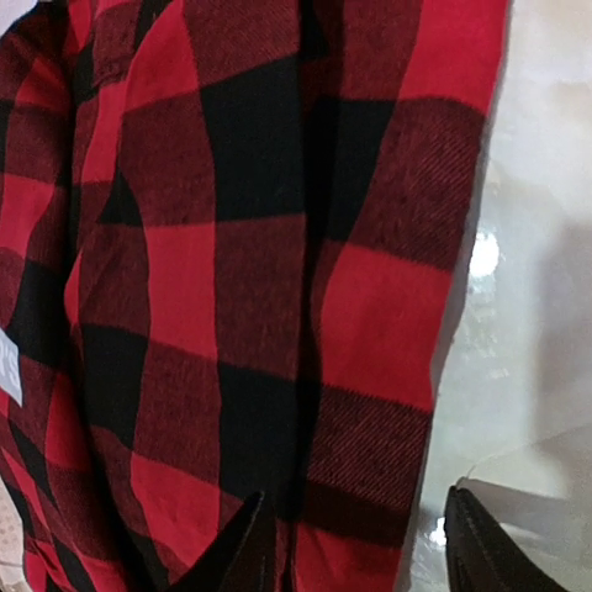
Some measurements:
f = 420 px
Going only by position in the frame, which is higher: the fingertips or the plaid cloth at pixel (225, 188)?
the plaid cloth at pixel (225, 188)
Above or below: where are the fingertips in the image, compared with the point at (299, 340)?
below
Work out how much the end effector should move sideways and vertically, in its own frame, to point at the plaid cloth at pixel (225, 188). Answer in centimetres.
left by 3.6 cm, then up by 6.8 cm
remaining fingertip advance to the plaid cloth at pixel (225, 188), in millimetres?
approx. 48 mm
